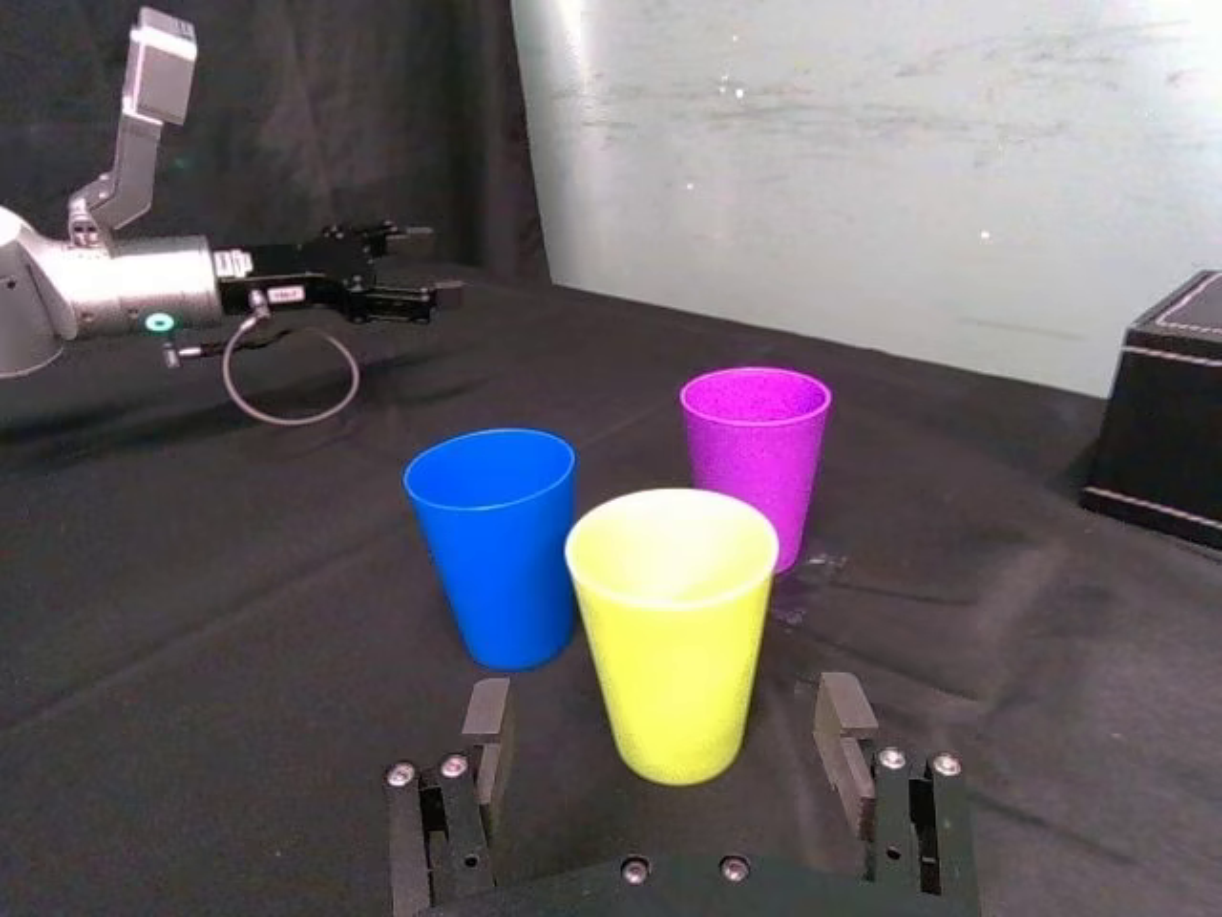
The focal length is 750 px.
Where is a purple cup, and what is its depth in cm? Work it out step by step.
Location: (760, 453)
Edges: (690, 450), (815, 477)
Size in the image = sqrt((815 - 690)**2 + (477 - 450)**2) = 128 px
Actual size ~ 5.5 cm
Depth = focal length * actual size / size in the image = 750 * 5.5 / 128 = 32.2 cm
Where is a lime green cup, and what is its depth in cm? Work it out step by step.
Location: (669, 564)
Edges: (630, 767), (683, 489)
Size in the image = sqrt((683 - 630)**2 + (767 - 489)**2) = 283 px
Actual size ~ 9.3 cm
Depth = focal length * actual size / size in the image = 750 * 9.3 / 283 = 24.6 cm
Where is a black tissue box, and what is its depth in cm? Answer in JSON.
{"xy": [1156, 472], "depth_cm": 34.4}
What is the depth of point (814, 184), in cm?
86.3
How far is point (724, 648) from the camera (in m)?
0.21
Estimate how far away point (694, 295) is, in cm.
106.5
